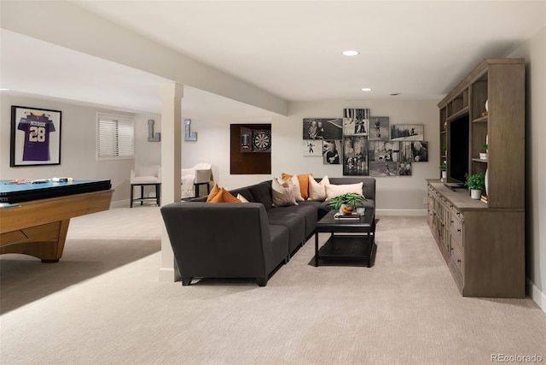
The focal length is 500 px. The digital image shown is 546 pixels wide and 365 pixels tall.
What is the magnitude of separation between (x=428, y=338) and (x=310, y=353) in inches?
32.1

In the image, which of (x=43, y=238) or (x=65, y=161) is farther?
(x=65, y=161)

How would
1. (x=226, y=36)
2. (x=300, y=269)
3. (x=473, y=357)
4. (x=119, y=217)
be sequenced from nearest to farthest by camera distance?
(x=473, y=357), (x=226, y=36), (x=300, y=269), (x=119, y=217)

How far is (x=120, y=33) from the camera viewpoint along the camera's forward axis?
12.6 feet

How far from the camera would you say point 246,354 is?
306 cm

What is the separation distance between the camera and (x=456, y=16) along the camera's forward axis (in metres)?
3.59

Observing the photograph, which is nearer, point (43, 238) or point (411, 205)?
point (43, 238)

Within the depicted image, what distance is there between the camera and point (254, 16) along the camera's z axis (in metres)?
3.58

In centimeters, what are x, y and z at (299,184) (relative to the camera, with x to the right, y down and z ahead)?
(45, 3, 845)

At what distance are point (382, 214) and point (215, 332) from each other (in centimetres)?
654

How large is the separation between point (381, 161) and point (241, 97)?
3744 millimetres

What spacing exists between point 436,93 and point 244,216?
5200 mm

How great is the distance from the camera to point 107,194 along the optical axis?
5.60 metres

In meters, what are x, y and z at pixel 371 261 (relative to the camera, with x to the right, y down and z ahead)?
(1.09, 0.88, 5.56)

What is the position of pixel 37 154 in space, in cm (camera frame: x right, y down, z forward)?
(-401, -48, 855)

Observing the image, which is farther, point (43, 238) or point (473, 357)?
point (43, 238)

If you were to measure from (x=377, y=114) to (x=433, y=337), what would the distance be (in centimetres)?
660

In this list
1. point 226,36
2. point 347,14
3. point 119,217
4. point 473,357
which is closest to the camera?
point 473,357

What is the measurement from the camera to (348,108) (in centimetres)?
952

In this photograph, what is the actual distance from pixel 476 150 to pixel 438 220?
140 cm

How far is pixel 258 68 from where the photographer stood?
5750 mm

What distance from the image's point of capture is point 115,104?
724cm

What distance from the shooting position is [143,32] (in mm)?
4012
